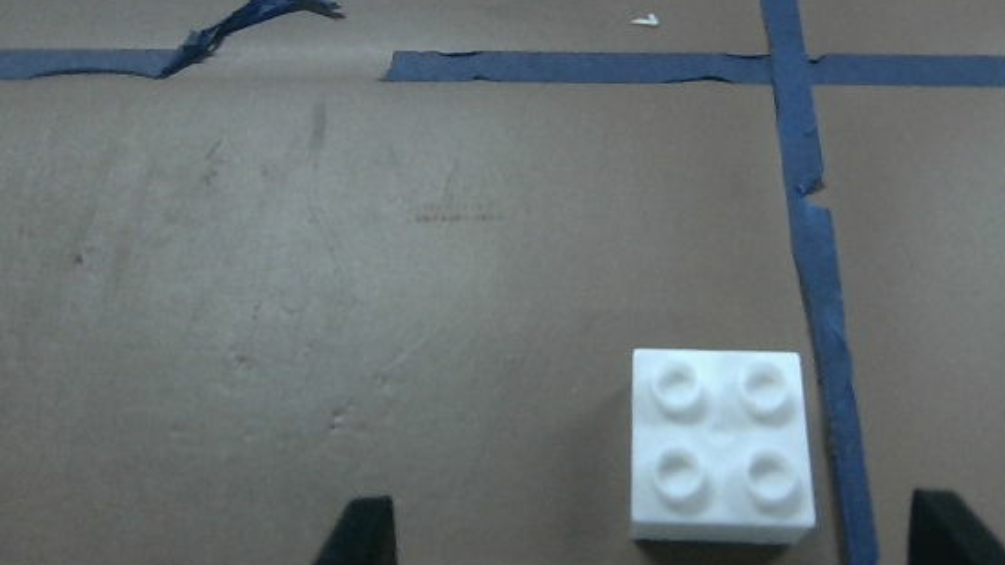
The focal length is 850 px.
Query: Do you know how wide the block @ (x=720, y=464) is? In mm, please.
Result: Around 31 mm, I'd say.
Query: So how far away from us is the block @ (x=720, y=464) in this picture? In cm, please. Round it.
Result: 15 cm, roughly.
